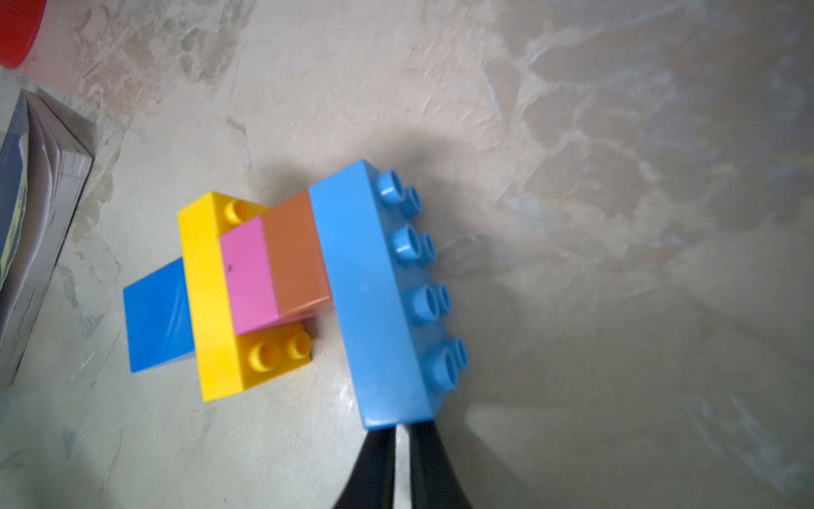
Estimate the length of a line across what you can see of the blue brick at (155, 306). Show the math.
Physical size ≈ 3.4 cm
Endpoints: (151, 274), (162, 362)
Size in the image = √((162 - 151)² + (362 - 274)²) = 89 px
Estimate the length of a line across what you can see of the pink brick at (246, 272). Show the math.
Physical size ≈ 3.2 cm
Endpoints: (238, 226), (257, 329)
Size in the image = √((257 - 238)² + (329 - 226)²) = 105 px
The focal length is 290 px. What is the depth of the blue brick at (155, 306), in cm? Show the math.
Distance = focal length × physical size / size in the image = 290 × 3.4 / 89 = 11.1 cm
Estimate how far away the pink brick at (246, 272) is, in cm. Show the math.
Distance = focal length × physical size / size in the image = 290 × 3.2 / 105 = 8.8 cm
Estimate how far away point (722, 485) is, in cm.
7.0
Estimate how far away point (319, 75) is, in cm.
12.8
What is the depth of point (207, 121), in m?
0.155
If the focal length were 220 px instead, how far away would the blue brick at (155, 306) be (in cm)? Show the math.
Distance = focal length × physical size / size in the image = 220 × 3.4 / 89 = 8.4 cm
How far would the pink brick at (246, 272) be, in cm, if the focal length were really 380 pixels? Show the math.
Distance = focal length × physical size / size in the image = 380 × 3.2 / 105 = 11.6 cm
